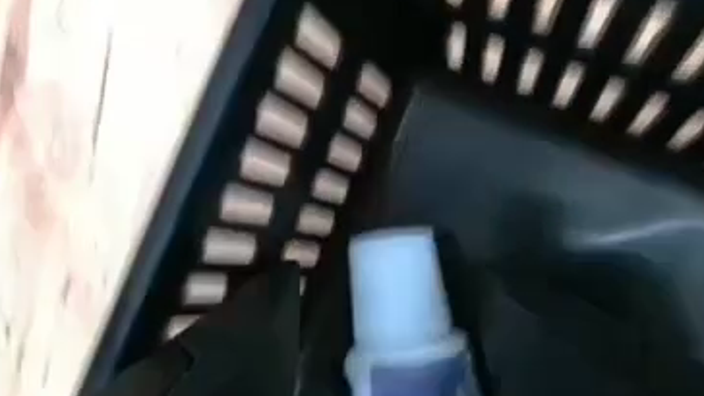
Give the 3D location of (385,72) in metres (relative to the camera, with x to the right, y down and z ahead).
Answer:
(0.006, -0.024, 0.120)

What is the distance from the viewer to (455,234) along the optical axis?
125 mm

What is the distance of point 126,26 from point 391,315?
9.5 centimetres

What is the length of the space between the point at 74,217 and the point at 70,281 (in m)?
0.01

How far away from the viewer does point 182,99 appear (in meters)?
0.14

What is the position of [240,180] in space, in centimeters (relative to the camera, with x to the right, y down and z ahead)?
(-1.6, -0.3, 9.2)

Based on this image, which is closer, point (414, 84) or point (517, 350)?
point (517, 350)

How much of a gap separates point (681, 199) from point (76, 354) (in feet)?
0.44

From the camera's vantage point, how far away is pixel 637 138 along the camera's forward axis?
0.11 meters

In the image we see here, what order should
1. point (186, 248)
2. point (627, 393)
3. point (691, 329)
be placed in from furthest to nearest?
point (691, 329)
point (186, 248)
point (627, 393)

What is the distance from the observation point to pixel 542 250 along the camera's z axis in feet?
0.40

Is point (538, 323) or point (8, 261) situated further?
point (8, 261)

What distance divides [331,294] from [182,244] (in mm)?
52

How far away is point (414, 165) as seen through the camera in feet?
0.42

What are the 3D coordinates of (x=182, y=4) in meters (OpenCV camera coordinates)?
(-0.039, -0.045, 0.143)

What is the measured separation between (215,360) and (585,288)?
0.250 ft

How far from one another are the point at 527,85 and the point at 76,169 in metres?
0.10

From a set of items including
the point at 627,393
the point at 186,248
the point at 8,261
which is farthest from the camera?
the point at 8,261

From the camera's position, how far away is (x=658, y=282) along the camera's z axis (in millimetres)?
116

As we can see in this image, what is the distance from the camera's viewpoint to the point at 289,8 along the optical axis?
81mm

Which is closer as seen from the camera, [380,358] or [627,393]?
[627,393]

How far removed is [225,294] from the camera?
100mm

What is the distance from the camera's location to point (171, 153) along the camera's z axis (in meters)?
0.14
